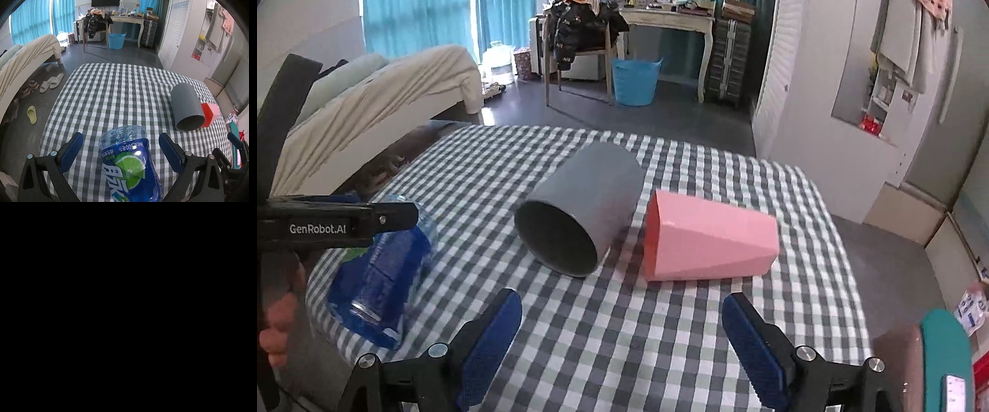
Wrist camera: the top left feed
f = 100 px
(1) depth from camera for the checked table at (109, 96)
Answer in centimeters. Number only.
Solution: 22.6
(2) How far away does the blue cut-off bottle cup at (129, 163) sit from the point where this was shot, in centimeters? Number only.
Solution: 8.4
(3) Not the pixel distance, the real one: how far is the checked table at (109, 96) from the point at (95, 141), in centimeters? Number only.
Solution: 11.0
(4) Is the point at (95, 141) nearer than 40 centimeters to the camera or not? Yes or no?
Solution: yes
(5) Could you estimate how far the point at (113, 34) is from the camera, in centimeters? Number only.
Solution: 150.2
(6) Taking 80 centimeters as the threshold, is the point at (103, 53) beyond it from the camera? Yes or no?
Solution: yes
